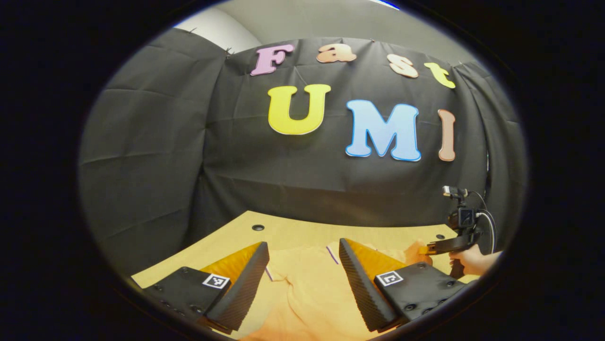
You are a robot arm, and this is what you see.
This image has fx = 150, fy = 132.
Question: 1.8 meters: is the point at (313,120) farther than that from the camera? Format: JSON
Answer: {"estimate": false}

Question: Estimate depth: the point at (392,208). (Unit: m) Format: JSON
Answer: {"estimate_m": 0.658}

Question: Length of the straight line joining the point at (322,156) and the point at (398,104)? (Unit: m) Format: JSON
Answer: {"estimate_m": 0.560}

Question: Depth-wise, which is further back, the point at (319,140) or the point at (229,123)? Format: JSON
Answer: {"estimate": "point at (229,123)"}

Question: How far back from the lens is the point at (211,202)? (Unit: m) Format: JSON
Answer: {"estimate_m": 0.944}

Question: Checking: how far is the point at (398,104) from my camera right now? (Unit: m) Format: JSON
Answer: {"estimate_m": 0.636}

Question: i need the depth for the point at (322,156)
(Unit: m) Format: JSON
Answer: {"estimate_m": 0.746}

